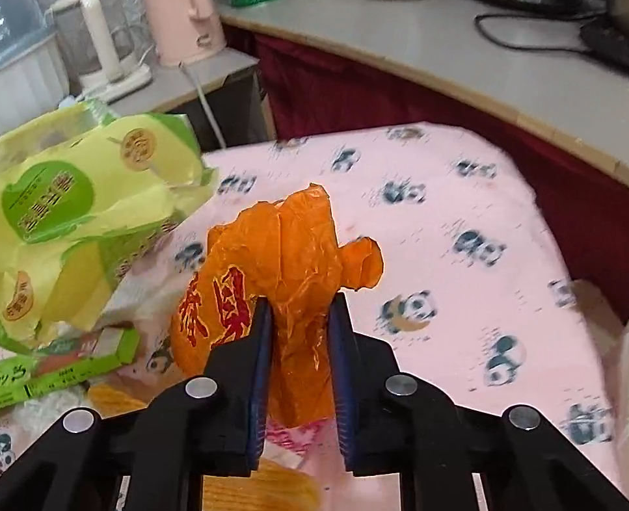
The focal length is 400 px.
[request] I want the depth gap: how far behind the orange plastic bag near (279, 267) is the green box near (54, 378)? Roughly is fine.
[reply] Depth difference is 8 centimetres.
[request] I want the depth gap: how far behind the surface at (266, 283) is the surface at (313, 160)? Roughly is fine.
[reply] Depth difference is 25 centimetres.
[request] I want the depth gap: how far behind the surface at (610, 391) is the surface at (590, 41)? Roughly is fine.
[reply] Depth difference is 19 centimetres.
[request] I want the depth gap: how far behind the surface at (148, 378) is the surface at (505, 5)? Roughly is fine.
[reply] Depth difference is 30 centimetres.
[request] Let me check the distance from the surface at (505, 5) to the orange plastic bag near (279, 267). Roughly is fine.
[reply] Around 70 centimetres, point to point.
[request] How far into the scene is the surface at (389, 73), counting from the camera? Roughly is fine.
[reply] The depth is 49 centimetres.
